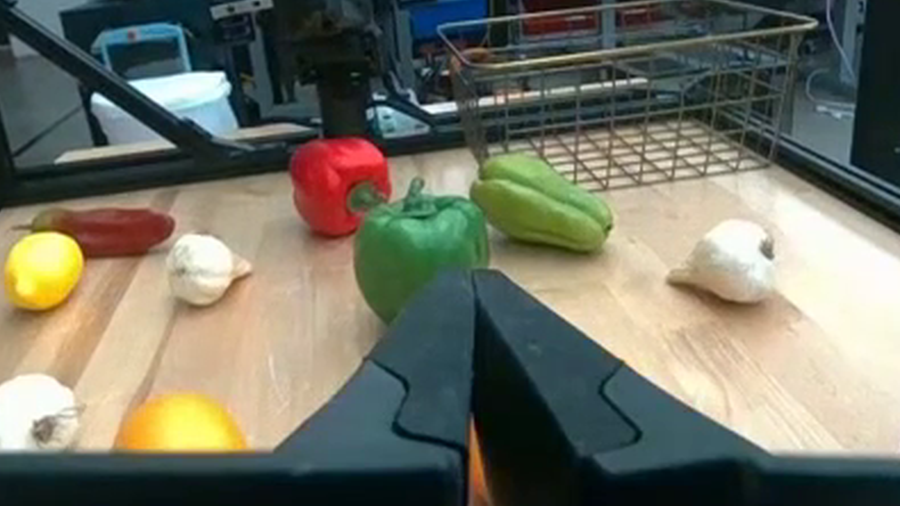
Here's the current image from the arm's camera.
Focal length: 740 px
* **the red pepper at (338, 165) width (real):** 73 millimeters
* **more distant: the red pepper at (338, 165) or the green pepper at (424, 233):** the red pepper
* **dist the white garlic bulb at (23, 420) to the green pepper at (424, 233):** 217 millimeters
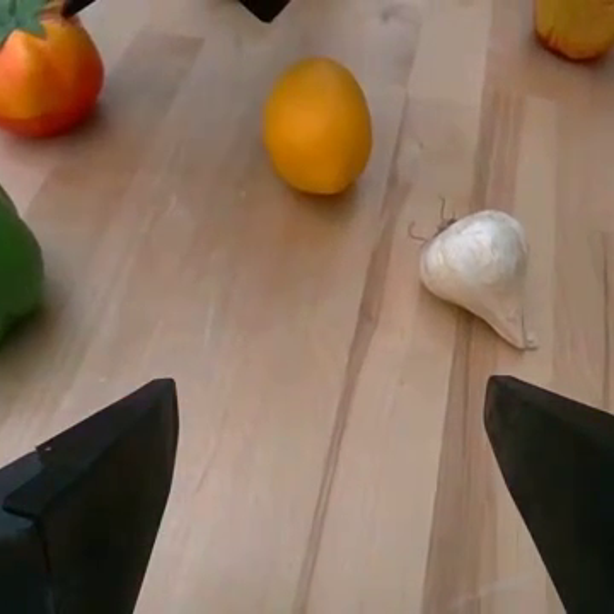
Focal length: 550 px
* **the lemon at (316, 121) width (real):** 55 millimeters
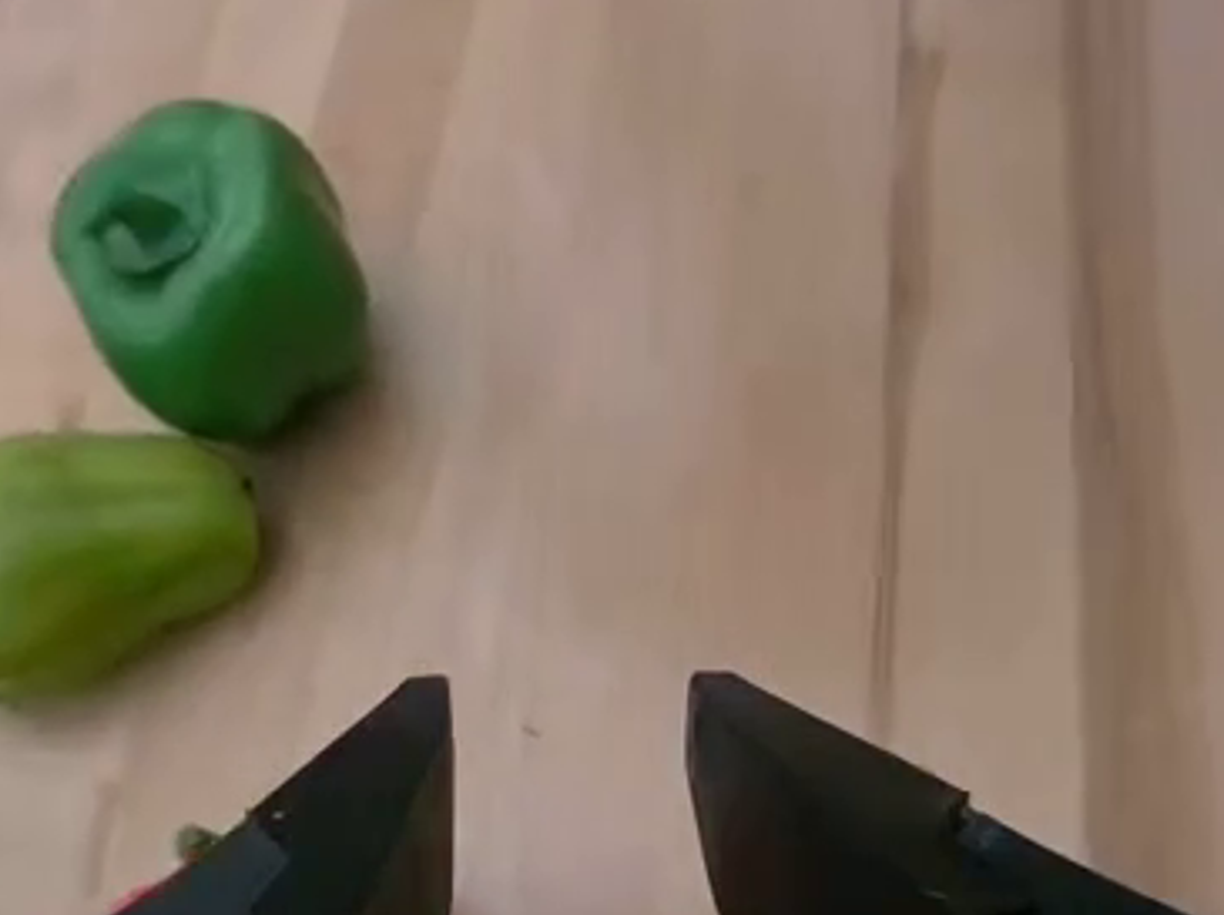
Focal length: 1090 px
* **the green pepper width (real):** 70 millimeters
